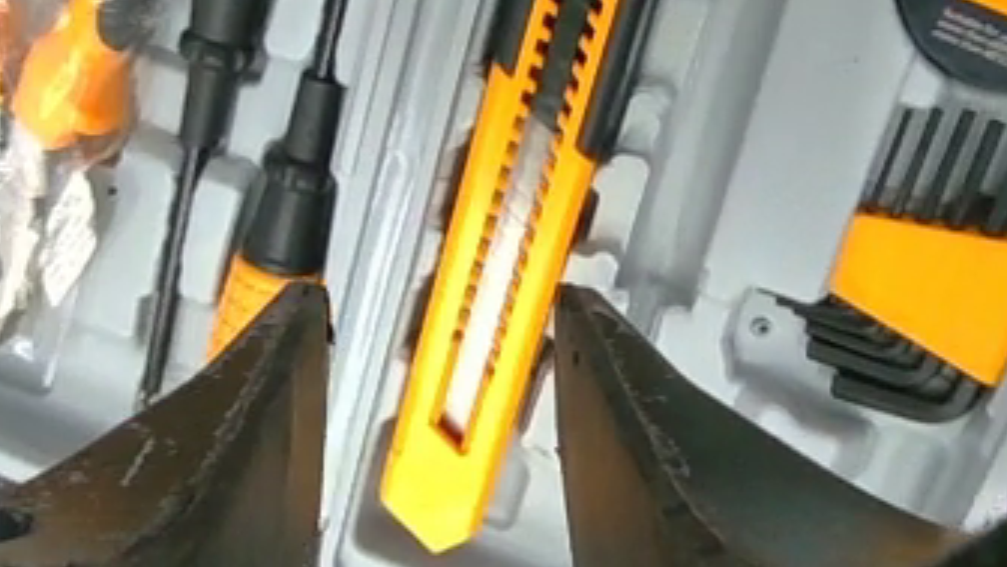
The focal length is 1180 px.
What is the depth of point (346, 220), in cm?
23.6
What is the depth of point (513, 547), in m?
0.26
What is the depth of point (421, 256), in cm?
23.7
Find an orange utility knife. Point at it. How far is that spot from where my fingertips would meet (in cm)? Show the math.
Where the fingertips would meet: at (444, 325), depth ≈ 14.9 cm
Orange utility knife: at (576, 1), depth ≈ 21.7 cm
Forward = object depth - fingertip depth = 21.7 - 14.9 = 6.8 cm
Right of the fingertips ≈ 2.4 cm
Down from the fingertips ≈ -5.1 cm
Distance = √(forward² + right² + down²) = √(6.8² + 2.4² + (-5.1)²) = 8.8 cm
